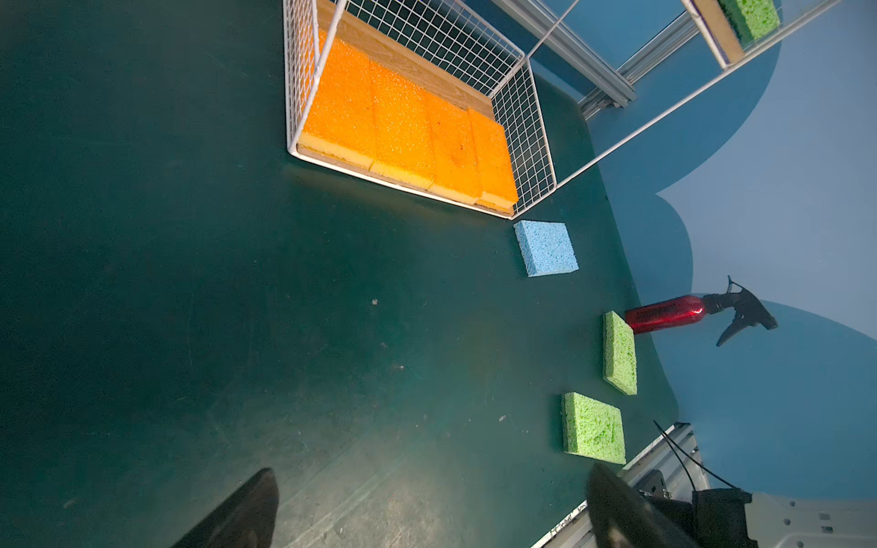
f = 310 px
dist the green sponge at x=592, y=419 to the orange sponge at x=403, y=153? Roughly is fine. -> 0.39 metres
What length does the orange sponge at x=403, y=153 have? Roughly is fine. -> 0.12 metres
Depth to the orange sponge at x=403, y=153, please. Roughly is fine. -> 0.31 metres
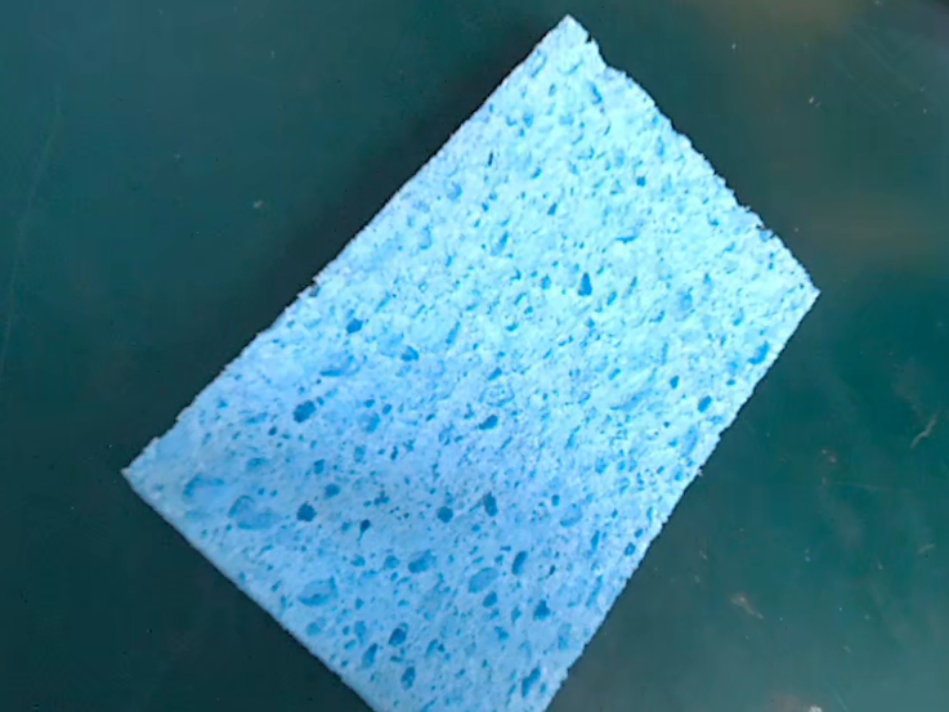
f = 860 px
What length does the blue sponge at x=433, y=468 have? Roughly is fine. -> 0.12 metres
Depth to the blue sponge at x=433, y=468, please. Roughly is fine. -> 0.15 metres
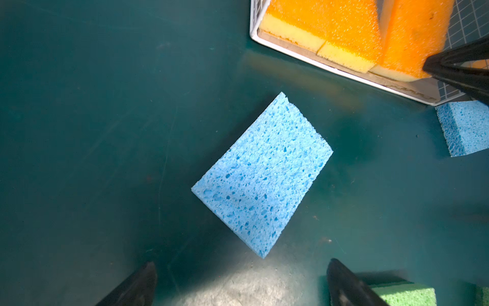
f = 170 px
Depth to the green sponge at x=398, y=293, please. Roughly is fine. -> 0.16 metres
